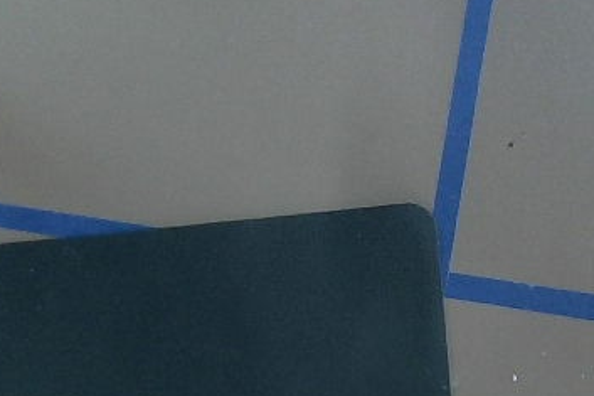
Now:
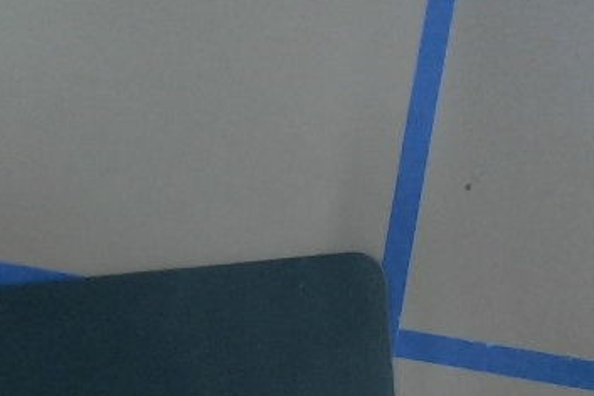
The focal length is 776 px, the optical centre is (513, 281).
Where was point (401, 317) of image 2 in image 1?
[451, 262]
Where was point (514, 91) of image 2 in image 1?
[552, 57]
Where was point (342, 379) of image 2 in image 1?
[398, 318]
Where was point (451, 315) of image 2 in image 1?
[497, 260]
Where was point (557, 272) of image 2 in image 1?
[593, 219]
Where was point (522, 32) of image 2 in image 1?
[559, 4]
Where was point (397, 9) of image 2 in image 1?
out of view
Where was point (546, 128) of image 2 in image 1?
[581, 91]
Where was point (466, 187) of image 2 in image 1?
[510, 144]
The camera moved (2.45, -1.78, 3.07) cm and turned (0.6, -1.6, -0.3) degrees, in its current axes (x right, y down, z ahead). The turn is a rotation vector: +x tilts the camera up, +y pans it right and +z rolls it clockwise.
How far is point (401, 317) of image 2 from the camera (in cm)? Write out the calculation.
In image 1: (451, 262)
Lens distortion: small
Without the rotation = (451, 262) rotated by (-0.6, 1.6, 0.3) degrees = (473, 270)
Disparity in x = 473 - 401 = 72 px
Pixels from centre = 473 - 513 = -40 px
Depth = (focal length · move right - pixels from centre · move ahead) / disparity = (776 · 2.45 - (-40) · 3.07) / 72 = (1901.2 - (-122.8)) / 72 = 2024 / 72 = 28.1 cm
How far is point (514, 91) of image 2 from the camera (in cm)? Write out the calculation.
In image 1: (552, 57)
Lens distortion: small
Without the rotation = (552, 57) rotated by (-0.6, 1.6, 0.3) degrees = (575, 66)
Disparity in x = 575 - 514 = 61 px
Pixels from centre = 575 - 513 = 62 px
Depth = (focal length · move right - pixels from centre · move ahead) / disparity = (776 · 2.45 - 62 · 3.07) / 61 = (1901.2 - 190.34) / 61 = 1710.86 / 61 = 28.0 cm
